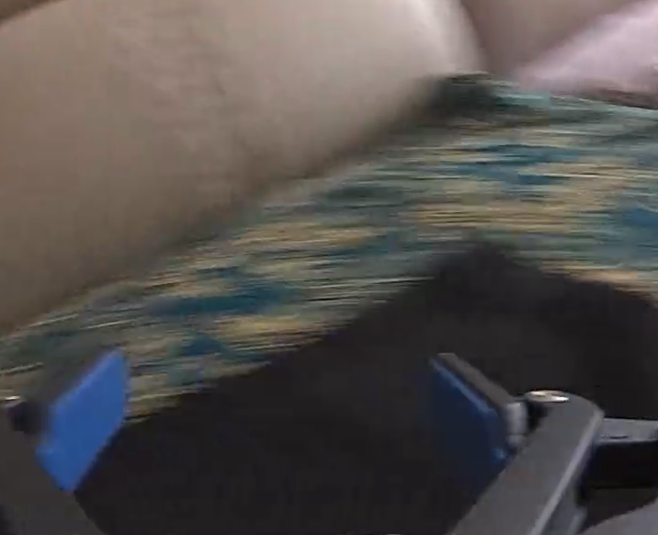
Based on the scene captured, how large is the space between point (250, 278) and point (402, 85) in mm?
350

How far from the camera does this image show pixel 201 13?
1.920ft

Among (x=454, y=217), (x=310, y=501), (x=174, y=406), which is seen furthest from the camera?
(x=454, y=217)

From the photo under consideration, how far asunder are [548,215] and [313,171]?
30.4 centimetres

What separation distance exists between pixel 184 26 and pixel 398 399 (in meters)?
0.44

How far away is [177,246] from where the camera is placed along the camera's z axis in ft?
1.87

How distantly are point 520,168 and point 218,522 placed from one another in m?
0.31

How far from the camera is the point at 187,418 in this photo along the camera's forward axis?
285mm

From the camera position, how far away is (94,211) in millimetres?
544

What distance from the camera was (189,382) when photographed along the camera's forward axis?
0.32 metres

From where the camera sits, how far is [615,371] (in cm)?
24.9

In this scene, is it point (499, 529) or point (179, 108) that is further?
point (179, 108)

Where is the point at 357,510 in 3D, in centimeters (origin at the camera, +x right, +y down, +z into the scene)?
(1.1, 8.4, 22.7)

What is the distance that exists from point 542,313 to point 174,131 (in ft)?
1.25

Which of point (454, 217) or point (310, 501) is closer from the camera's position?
point (310, 501)

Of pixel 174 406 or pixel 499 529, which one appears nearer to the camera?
pixel 499 529

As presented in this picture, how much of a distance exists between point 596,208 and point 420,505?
213mm

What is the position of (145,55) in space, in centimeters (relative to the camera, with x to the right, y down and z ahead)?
(-15.9, -18.3, 56.0)

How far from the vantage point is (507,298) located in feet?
1.01

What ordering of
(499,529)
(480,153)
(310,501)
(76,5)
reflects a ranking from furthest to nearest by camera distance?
(76,5) → (480,153) → (310,501) → (499,529)

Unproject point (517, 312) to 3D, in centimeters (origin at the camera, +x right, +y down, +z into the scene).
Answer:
(8.4, 2.1, 29.6)

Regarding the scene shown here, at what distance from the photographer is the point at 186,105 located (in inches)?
22.49

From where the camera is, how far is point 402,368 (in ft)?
0.93
